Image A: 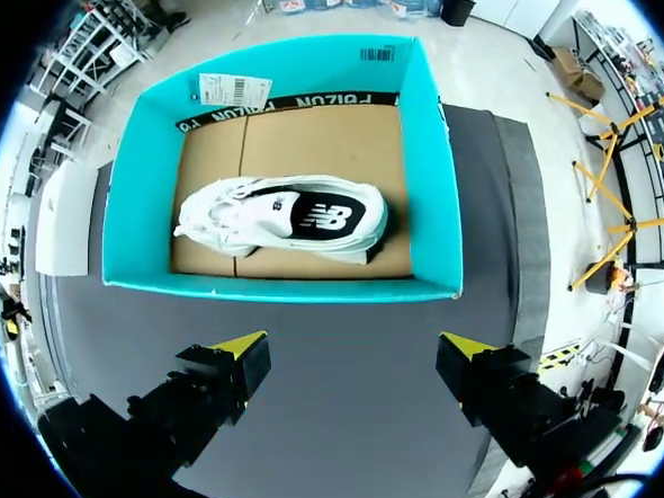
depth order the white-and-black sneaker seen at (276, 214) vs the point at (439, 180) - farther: white-and-black sneaker seen at (276, 214)
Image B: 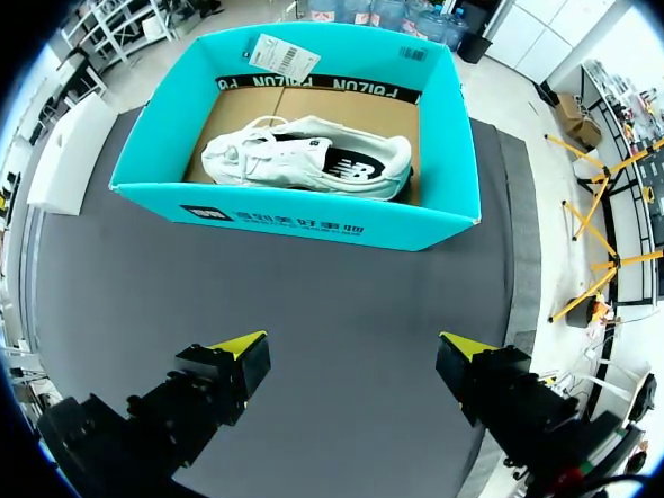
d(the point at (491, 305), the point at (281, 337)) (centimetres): 32.7
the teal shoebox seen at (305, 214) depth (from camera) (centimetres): 21.8
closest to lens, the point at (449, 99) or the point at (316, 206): point at (316, 206)
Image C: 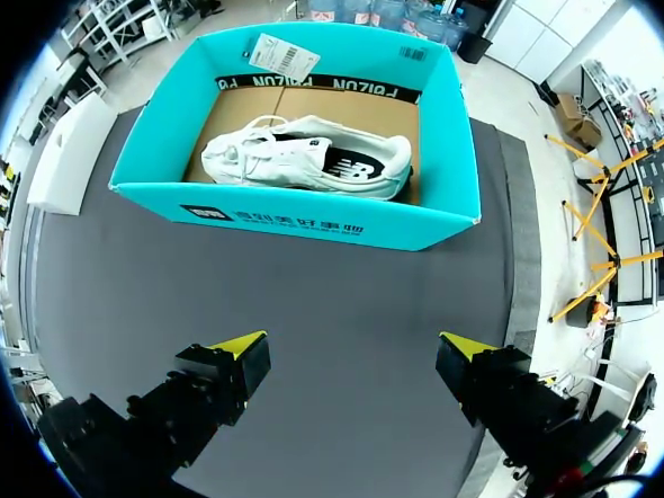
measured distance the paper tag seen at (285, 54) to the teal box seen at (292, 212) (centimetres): 29.1
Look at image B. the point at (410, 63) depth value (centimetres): 26.8
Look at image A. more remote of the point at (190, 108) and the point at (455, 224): point at (190, 108)
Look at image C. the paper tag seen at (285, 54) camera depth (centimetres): 28.4
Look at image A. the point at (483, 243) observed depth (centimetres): 30.4
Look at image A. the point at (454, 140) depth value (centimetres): 31.6
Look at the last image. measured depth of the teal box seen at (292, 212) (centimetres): 21.9
